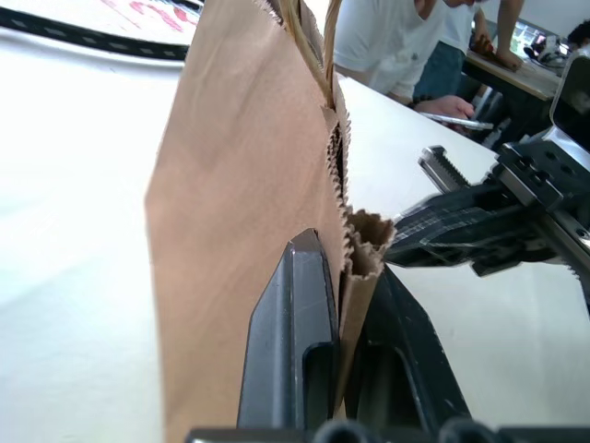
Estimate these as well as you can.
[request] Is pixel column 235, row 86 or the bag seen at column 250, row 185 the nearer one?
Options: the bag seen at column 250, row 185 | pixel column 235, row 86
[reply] the bag seen at column 250, row 185
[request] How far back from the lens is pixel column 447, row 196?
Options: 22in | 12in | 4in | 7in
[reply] 7in
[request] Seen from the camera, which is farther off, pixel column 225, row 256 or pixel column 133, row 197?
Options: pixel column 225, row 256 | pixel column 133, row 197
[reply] pixel column 133, row 197
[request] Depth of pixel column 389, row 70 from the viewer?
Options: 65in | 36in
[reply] 36in
